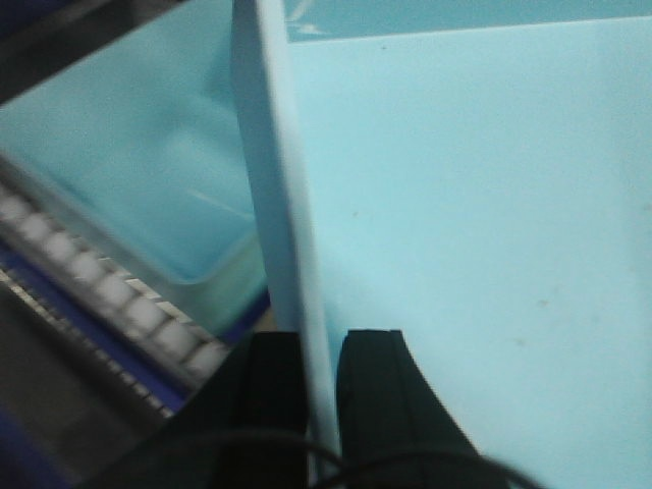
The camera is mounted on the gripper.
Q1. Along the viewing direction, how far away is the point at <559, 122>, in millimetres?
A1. 218

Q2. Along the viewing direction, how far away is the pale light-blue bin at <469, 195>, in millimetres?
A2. 205

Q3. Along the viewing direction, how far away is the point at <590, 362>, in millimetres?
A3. 195

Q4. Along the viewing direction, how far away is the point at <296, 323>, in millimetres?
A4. 117

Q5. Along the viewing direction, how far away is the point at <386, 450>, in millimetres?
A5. 73

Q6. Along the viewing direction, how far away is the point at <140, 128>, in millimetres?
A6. 484

